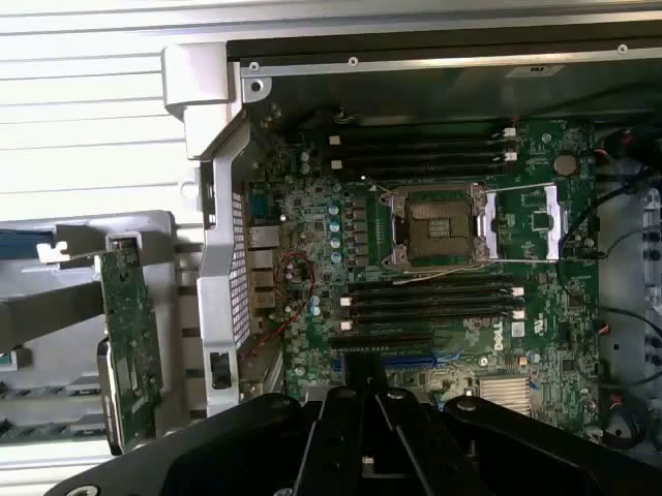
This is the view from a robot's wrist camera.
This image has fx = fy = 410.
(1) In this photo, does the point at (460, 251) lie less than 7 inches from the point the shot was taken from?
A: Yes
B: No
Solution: B: No
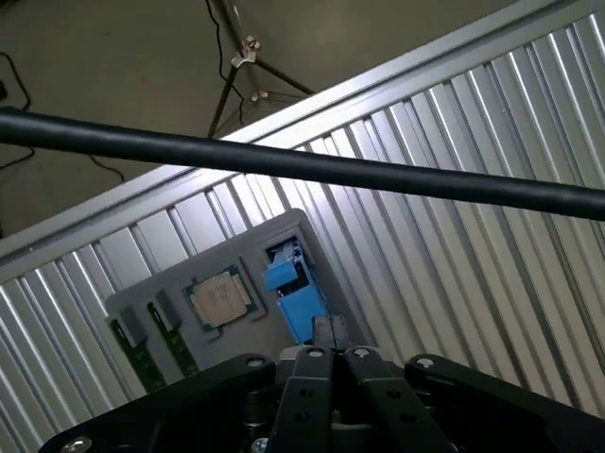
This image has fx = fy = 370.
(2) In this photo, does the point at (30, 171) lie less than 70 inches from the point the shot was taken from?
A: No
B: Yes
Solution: B: Yes
